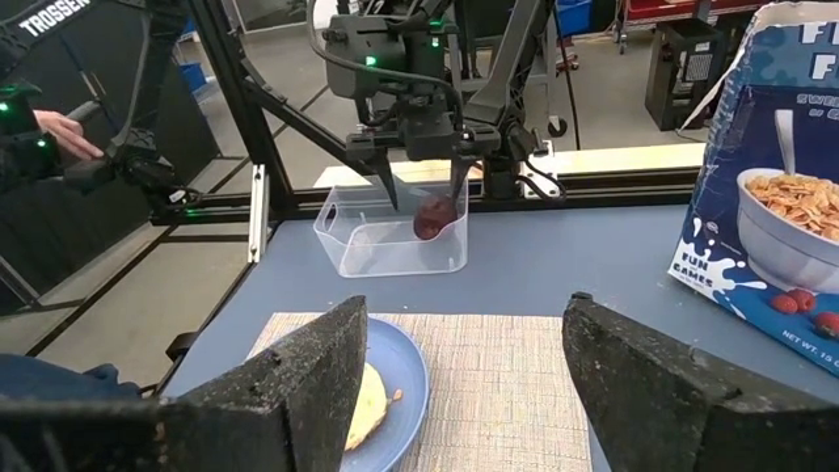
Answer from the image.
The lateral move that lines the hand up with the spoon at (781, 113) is 0.272 m to the right.
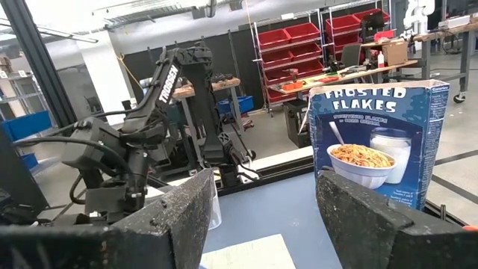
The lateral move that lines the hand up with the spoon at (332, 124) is 0.177 m to the right.
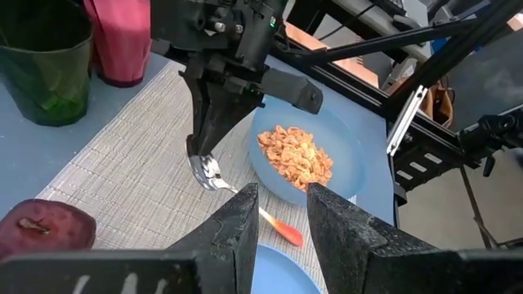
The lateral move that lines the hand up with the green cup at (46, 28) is 0.229 m to the left.
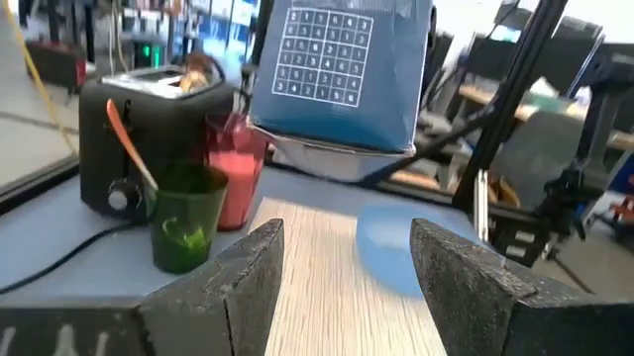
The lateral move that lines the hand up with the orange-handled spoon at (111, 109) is 0.204 m to the left.
